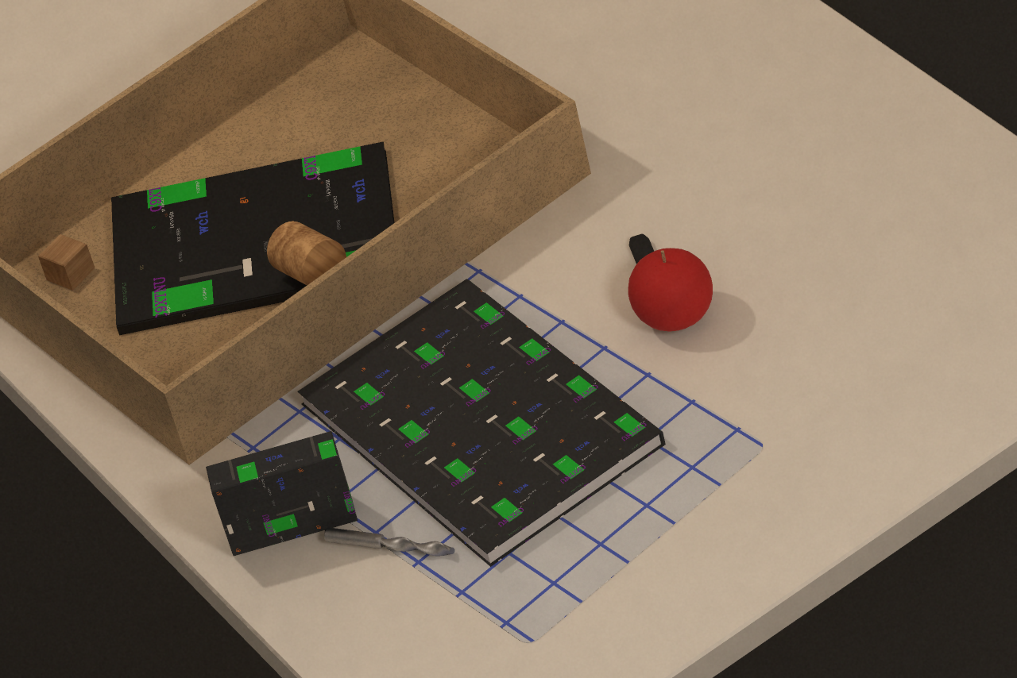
Is it the spot at pixel (x=320, y=28) or the box at (x=281, y=493) that's closer to the camera? Reply in plain English.
Answer: the box at (x=281, y=493)
Tell me the distance from the viewpoint to the spot at pixel (x=392, y=288). Answer in metres. Reply in plain English.
Answer: It's roughly 2.88 m from the lens.
Find the distance between the book at (x=481, y=421) and the camera. Answer in metres. Reply in plain English.
Answer: It's about 2.78 m away.
How much distance separates the camera from the spot at pixel (x=401, y=342) in metres? Reply in plain English.
Answer: The depth is 2.85 m.
Check: the spot at pixel (x=319, y=348) nearer than 6 m to camera? (yes/no)
Answer: yes
